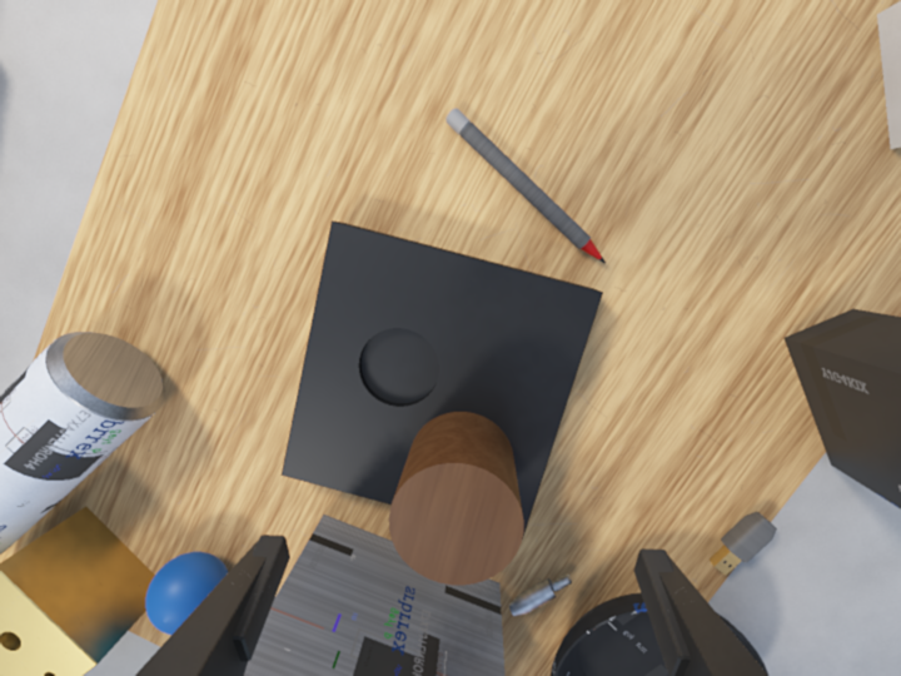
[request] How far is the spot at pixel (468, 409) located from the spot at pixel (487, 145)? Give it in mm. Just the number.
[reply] 122
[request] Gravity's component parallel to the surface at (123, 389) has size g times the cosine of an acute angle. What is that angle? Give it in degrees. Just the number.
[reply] 0
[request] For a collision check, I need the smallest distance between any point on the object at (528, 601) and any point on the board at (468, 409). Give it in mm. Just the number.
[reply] 37
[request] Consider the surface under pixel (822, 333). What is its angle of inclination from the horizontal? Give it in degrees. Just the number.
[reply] 90
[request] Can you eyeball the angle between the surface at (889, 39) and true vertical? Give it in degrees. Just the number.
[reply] 0
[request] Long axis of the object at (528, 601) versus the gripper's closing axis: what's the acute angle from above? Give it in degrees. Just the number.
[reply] 36
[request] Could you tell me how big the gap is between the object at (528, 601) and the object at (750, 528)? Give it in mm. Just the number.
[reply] 73
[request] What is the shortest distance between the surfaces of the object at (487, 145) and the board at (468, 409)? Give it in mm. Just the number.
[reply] 12
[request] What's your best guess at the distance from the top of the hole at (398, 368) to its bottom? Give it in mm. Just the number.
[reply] 5
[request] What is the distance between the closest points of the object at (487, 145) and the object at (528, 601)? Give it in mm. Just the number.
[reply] 167
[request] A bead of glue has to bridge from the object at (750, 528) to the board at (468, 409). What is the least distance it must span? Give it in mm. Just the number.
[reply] 101
